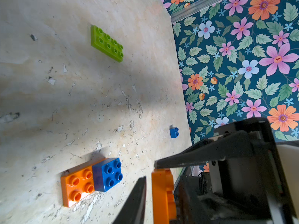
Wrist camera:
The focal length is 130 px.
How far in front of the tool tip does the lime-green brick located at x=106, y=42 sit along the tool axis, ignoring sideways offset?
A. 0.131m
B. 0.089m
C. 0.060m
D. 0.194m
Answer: D
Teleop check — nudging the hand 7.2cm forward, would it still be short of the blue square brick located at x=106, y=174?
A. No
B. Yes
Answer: A
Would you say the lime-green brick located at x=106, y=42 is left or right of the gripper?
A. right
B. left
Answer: B
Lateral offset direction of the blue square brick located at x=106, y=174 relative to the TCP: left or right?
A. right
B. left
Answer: B
